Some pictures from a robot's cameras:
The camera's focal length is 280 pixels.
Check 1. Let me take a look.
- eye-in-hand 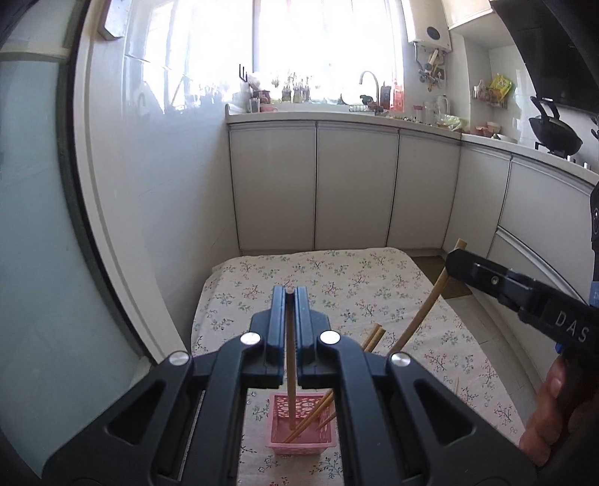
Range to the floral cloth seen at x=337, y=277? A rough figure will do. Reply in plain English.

Looking through the camera, the floral cloth seen at x=337, y=277 is about 24 in away.

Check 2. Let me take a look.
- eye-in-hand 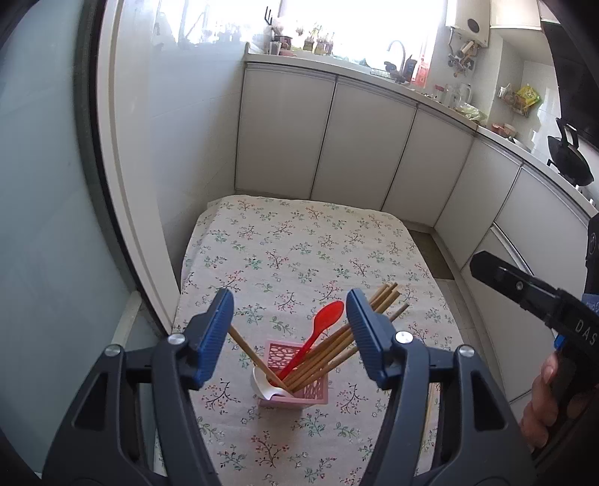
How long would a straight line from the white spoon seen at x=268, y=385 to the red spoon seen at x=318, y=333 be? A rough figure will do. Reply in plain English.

The white spoon seen at x=268, y=385 and the red spoon seen at x=318, y=333 sit about 3 in from each other.

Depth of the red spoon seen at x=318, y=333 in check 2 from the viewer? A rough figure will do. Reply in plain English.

The camera is separated from the red spoon seen at x=318, y=333 in check 2 by 10 in.

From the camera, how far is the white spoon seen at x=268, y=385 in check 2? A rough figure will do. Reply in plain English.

Looking through the camera, the white spoon seen at x=268, y=385 in check 2 is about 8 in away.

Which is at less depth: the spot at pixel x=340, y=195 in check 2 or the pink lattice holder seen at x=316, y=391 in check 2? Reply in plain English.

Comparing the spot at pixel x=340, y=195 in check 2 and the pink lattice holder seen at x=316, y=391 in check 2, the smaller distance from the camera belongs to the pink lattice holder seen at x=316, y=391 in check 2.

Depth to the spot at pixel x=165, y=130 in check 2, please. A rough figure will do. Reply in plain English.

The spot at pixel x=165, y=130 in check 2 lies at roughly 16 in from the camera.

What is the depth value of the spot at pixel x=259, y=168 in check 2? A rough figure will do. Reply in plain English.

The spot at pixel x=259, y=168 in check 2 appears at a camera distance of 42 in.

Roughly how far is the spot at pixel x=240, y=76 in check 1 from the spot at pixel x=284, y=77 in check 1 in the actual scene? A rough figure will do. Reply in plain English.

Measured point to point, the spot at pixel x=240, y=76 in check 1 and the spot at pixel x=284, y=77 in check 1 are 16 in apart.

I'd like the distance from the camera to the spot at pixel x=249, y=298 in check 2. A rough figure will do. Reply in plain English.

In camera coordinates, the spot at pixel x=249, y=298 in check 2 has a depth of 16 in.

